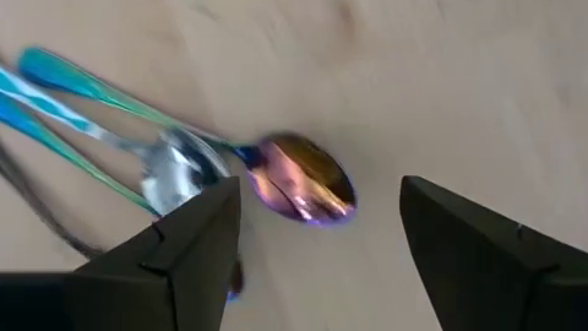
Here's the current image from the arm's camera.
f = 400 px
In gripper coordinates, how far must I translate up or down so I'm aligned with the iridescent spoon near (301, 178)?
2.4 cm down
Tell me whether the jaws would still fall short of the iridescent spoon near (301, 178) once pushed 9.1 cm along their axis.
no
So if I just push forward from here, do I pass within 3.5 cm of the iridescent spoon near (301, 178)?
yes
